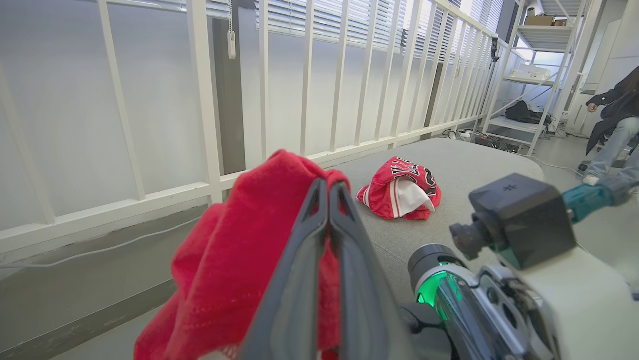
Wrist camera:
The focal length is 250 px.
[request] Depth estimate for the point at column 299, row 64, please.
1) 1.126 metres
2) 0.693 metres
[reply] 1
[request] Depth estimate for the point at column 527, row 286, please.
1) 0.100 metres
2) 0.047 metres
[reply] 1
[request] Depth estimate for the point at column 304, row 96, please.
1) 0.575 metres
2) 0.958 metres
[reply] 2
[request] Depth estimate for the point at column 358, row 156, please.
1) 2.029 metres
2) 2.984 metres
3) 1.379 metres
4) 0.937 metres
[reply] 3
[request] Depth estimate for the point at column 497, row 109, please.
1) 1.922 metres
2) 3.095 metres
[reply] 2
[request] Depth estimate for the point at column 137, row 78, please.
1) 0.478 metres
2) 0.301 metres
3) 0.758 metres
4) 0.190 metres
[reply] 3
